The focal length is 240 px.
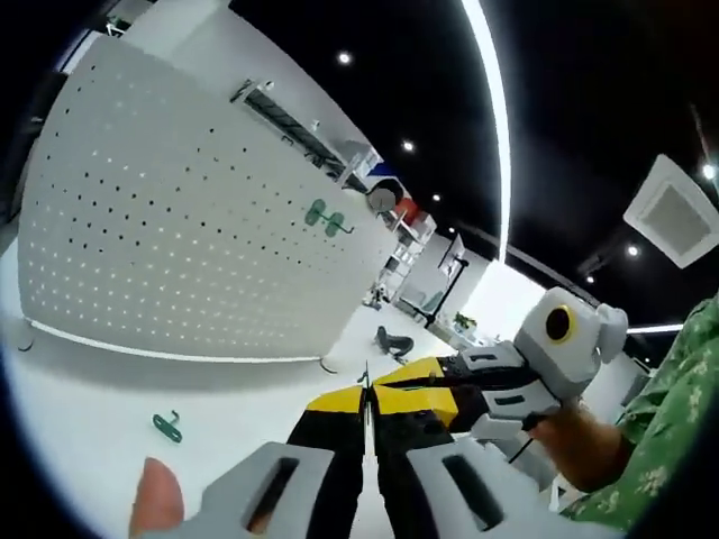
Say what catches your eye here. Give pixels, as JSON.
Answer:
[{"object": "white table", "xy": [79, 416]}]

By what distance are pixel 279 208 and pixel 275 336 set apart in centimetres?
25.5

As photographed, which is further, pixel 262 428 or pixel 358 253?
pixel 358 253

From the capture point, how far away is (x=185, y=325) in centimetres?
27.8

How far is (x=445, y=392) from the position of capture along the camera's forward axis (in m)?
0.122

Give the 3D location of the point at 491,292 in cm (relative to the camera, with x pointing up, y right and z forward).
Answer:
(-41.0, 300.3, 508.5)

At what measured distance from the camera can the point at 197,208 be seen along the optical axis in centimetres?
22.5

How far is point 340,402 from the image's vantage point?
8.8cm

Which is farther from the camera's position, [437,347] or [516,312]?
[516,312]

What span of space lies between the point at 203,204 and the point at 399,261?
445.3 cm

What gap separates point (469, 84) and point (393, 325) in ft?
7.676

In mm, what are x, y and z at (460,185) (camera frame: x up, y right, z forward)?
(1559, 1652, 3704)

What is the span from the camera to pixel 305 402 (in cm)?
40.0

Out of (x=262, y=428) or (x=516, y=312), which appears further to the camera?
(x=516, y=312)

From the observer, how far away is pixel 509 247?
14.155ft

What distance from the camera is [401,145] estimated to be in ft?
11.240

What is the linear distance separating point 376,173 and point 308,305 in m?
3.852

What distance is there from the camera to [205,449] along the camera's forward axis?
0.182m
